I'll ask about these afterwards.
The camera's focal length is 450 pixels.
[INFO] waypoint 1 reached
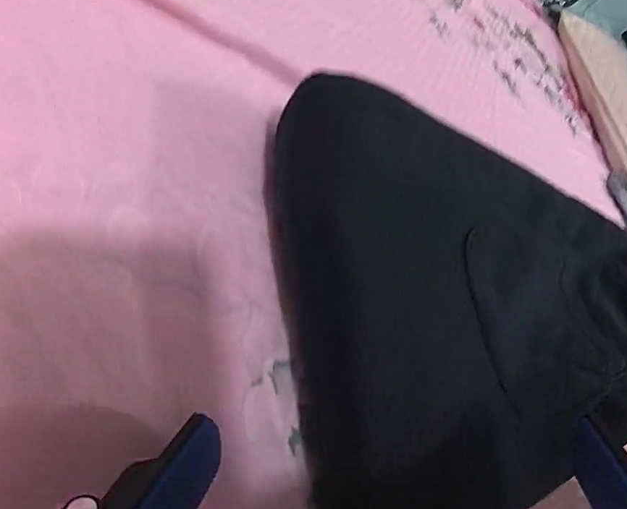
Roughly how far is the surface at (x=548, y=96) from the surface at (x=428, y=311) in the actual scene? Roughly 49.1cm.
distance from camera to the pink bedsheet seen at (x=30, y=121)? Roughly 14.5cm.
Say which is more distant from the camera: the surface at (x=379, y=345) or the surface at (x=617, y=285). The surface at (x=617, y=285).
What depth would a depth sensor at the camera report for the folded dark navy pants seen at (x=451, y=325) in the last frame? Roughly 14.9cm.
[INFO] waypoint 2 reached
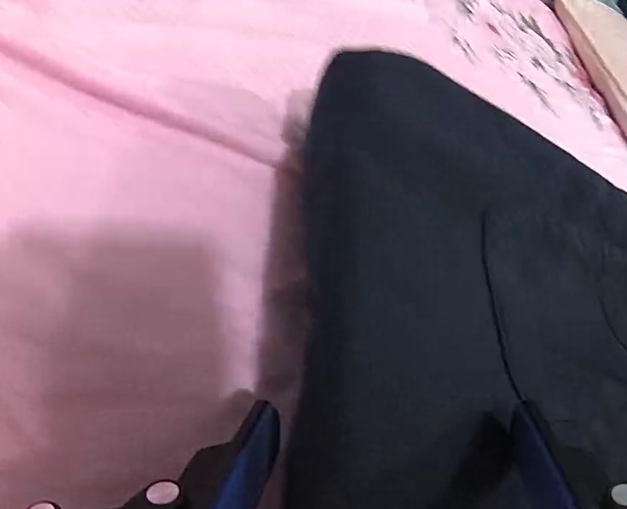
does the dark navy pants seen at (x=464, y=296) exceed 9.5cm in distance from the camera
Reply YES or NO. YES.
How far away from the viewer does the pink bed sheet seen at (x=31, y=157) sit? Roughly 13.6cm.
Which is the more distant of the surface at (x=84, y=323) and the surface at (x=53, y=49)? The surface at (x=53, y=49).
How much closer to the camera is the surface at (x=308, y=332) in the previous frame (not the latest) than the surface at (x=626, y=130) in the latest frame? 41.6cm.
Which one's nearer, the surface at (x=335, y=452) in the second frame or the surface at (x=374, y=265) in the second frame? The surface at (x=335, y=452) in the second frame.
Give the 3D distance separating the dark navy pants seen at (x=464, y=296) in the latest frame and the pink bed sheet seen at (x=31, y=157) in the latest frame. Roughly 16.1cm.
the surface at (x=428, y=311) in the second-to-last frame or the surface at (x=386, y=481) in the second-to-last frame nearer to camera The surface at (x=386, y=481) in the second-to-last frame.
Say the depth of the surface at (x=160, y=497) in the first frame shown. Roughly 7.9cm.
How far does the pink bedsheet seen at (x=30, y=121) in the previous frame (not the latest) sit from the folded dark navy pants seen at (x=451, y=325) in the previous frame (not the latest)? Roughly 18.0cm.
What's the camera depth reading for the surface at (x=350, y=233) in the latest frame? Roughly 13.6cm.
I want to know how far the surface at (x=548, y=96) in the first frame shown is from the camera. Roughly 49.5cm.
